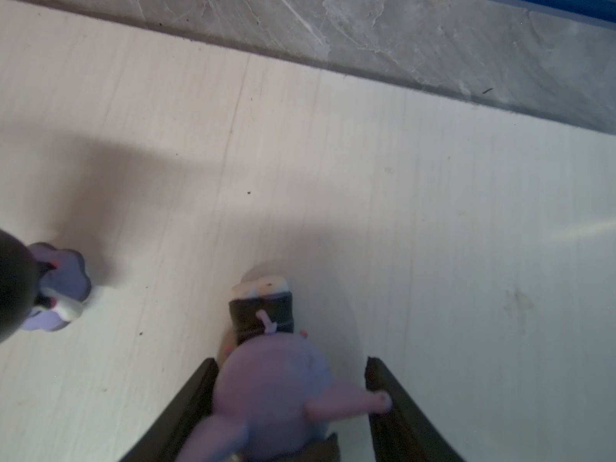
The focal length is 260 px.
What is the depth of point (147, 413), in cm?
9.5
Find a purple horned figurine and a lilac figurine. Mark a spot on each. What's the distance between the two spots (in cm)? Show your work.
Purple horned figurine: at (278, 395), depth ≈ 6.7 cm
Lilac figurine: at (66, 286), depth ≈ 8.6 cm
Offset in the image plane ≈ 7.5 cm
Depth offset = 8.6 - 6.7 = 1.9 cm
Distance = sqrt(offset in the image plane^2 + depth offset^2) = sqrt(7.5^2 + 1.9^2) = 7.7 cm
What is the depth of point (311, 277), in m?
0.11
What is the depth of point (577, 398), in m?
0.11
